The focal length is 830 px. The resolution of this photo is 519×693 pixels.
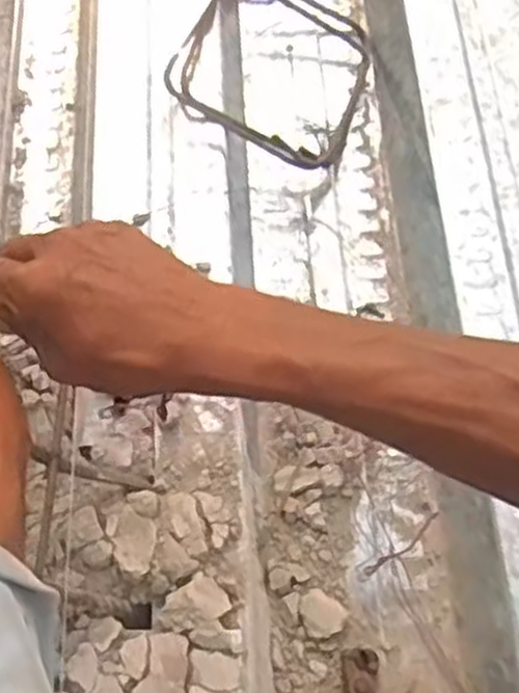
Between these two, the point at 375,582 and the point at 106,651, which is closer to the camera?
the point at 106,651

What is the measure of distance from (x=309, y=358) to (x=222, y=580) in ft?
1.040

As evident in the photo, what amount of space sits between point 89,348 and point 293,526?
0.381 metres

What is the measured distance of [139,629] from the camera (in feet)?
2.009

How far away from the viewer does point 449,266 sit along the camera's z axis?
77.1cm

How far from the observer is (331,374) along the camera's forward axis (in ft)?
1.169

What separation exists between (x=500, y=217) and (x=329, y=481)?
0.303 metres

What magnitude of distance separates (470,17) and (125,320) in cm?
71.9

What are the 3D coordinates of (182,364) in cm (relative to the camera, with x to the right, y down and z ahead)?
(-3.4, 0.8, 36.5)

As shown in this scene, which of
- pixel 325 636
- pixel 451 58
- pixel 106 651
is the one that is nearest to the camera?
pixel 106 651

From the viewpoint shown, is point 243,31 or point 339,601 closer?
point 339,601

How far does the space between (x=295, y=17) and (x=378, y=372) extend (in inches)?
28.61

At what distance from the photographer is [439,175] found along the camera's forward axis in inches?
32.38

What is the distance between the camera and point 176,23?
0.892 m

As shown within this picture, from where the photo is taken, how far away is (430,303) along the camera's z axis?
2.573 feet

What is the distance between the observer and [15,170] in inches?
33.09

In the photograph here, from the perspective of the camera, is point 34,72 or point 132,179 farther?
point 34,72

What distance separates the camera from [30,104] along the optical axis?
2.893 feet

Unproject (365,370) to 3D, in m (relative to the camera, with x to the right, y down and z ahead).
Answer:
(0.044, 0.010, 0.356)

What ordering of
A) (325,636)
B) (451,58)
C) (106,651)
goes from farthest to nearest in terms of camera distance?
(451,58) > (325,636) > (106,651)

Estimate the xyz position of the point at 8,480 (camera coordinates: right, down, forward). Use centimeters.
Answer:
(-10.9, 5.8, 35.3)

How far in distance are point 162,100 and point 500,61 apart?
0.360 m

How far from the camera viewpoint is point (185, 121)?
0.824 m
